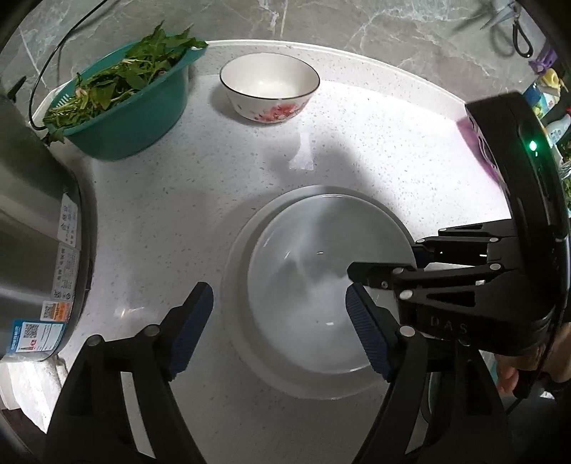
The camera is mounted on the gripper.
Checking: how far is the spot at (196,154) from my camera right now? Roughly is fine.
Around 9 inches

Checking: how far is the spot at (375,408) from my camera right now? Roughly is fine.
Around 6 inches

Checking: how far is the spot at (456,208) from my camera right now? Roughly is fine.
Around 10 inches

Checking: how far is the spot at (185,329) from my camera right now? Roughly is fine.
Around 3 inches

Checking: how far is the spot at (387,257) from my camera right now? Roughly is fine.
Around 6 inches

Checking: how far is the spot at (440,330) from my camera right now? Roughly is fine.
Around 3 inches

